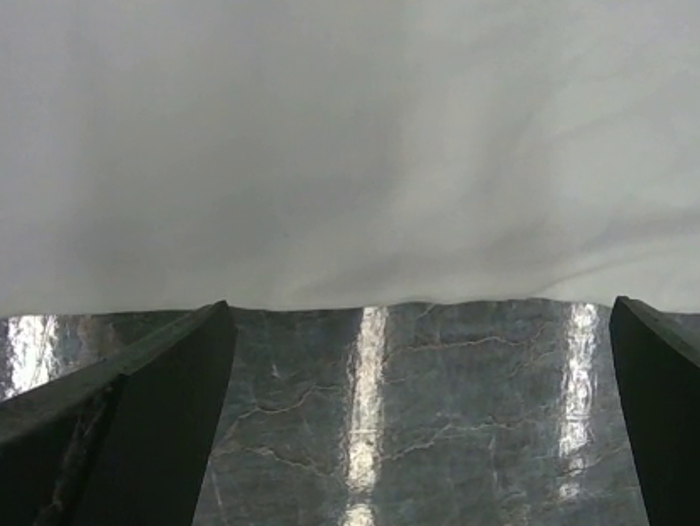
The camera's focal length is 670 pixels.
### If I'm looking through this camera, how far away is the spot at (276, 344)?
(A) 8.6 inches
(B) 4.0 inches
(A)

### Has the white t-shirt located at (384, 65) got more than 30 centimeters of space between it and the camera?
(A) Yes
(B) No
(B)

